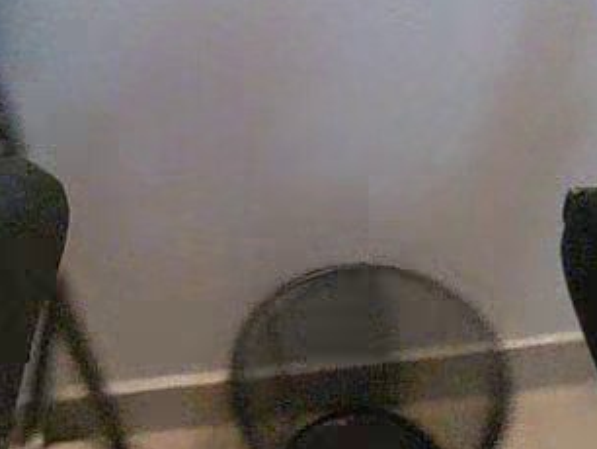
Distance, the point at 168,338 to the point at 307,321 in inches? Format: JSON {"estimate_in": 5.9}
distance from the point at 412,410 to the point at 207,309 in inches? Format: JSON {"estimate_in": 10.9}
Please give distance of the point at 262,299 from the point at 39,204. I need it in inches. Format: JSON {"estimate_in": 29.9}
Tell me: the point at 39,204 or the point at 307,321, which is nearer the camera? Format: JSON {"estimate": "point at 39,204"}
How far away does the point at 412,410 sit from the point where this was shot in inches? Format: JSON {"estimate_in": 37.4}
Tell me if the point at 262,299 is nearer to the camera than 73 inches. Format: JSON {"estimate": true}
